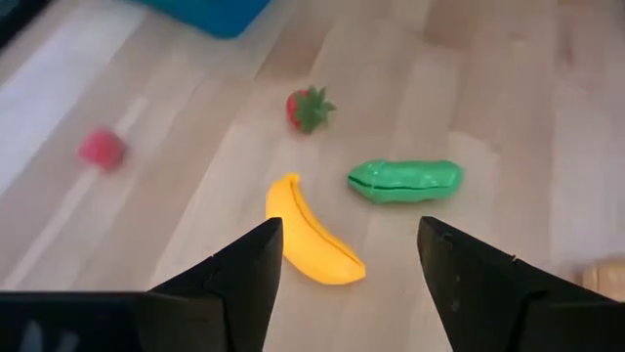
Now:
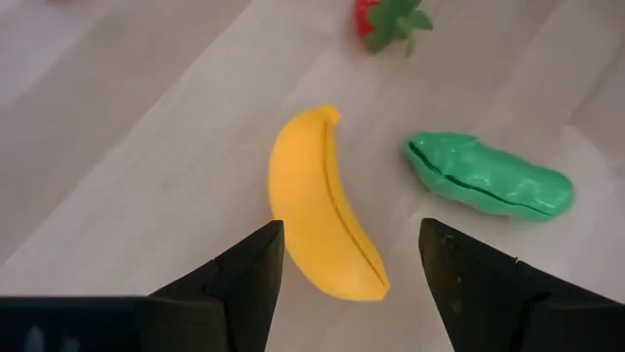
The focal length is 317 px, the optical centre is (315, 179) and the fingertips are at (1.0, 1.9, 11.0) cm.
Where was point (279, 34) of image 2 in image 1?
[249, 143]
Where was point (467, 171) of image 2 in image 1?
[386, 179]
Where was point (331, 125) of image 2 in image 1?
[295, 183]
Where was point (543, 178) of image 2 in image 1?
[437, 168]
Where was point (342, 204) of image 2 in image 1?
[315, 223]
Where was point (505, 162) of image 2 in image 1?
[409, 167]
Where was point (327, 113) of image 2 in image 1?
[291, 178]
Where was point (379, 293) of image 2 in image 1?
[360, 273]
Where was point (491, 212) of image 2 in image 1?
[417, 200]
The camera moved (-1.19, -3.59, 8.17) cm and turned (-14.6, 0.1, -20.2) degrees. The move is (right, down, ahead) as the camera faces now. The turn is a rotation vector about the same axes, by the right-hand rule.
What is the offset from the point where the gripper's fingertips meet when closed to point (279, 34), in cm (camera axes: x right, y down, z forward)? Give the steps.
Match in image 1: (249, 143)
Lens distortion: small
Corrected for the turn = (249, 143) rotated by (14.6, -0.1, 20.2) degrees = (276, 36)
Shift in x = 276 - 279 = -3 px, too small to triangulate
Depth ≈ 16.7 cm
Right of the camera = (x - centre x) * depth / focal length = (279 - 315) * 16.7 / 317 = -1.9 cm
Down from the camera = (y - centre y) * depth / focal length = (34 - 179) * 16.7 / 317 = -7.6 cm
Offset = (right, down, depth) - fingertips = (-1.9, -7.6, 16.7) - (1.0, 1.9, 11.0) = (-2.9, -9.5, 5.7) cm
Would the fingertips close on that exact spot? no
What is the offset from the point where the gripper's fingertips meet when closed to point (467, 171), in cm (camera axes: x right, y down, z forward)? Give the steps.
Match in image 1: (386, 179)
Lens distortion: small
Corrected for the turn = (386, 179) rotated by (14.6, -0.1, 20.2) degrees = (397, 124)
Shift in x = 397 - 467 = -70 px
Pixels from centre = 397 - 315 = 82 px
Depth = (focal length * move right - pixels from centre * move ahead) / shift = (317 * (-1.19) - 82 * 8.17) / (-70) = (-377.23 - 669.94) / (-70) = -1047.17 / (-70) = 15.0 cm
Right of the camera = (x - centre x) * depth / focal length = (467 - 315) * 15.0 / 317 = 7.2 cm
Down from the camera = (y - centre y) * depth / focal length = (171 - 179) * 15.0 / 317 = -0.4 cm
Offset = (right, down, depth) - fingertips = (7.2, -0.4, 15.0) - (1.0, 1.9, 11.0) = (6.2, -2.3, 4.0) cm
Would the fingertips close on that exact spot? no
